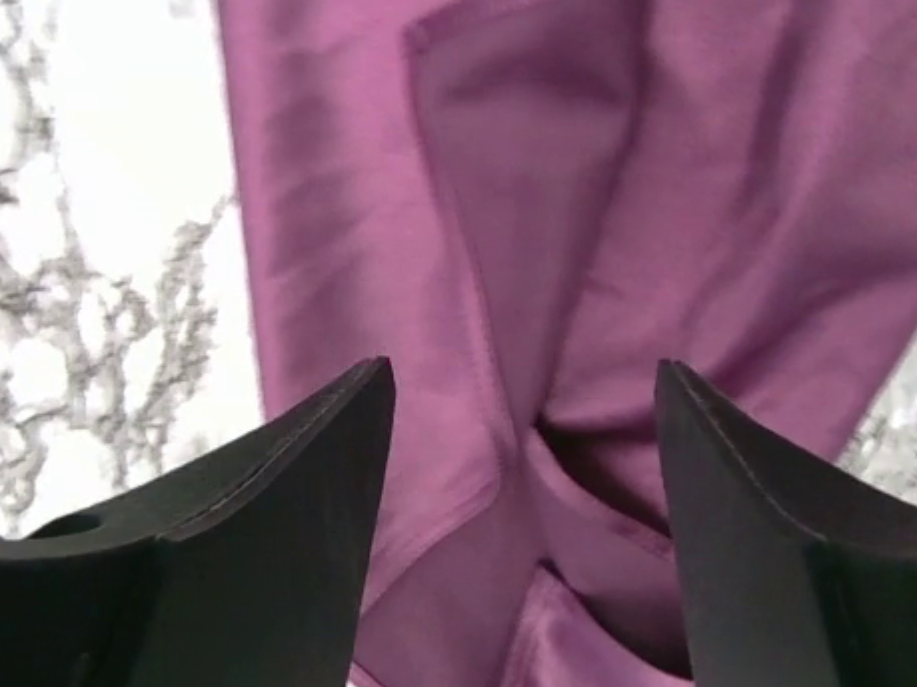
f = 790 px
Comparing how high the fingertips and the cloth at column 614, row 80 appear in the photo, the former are lower.
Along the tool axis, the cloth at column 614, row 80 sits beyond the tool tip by 10 cm.
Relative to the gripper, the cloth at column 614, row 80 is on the right.
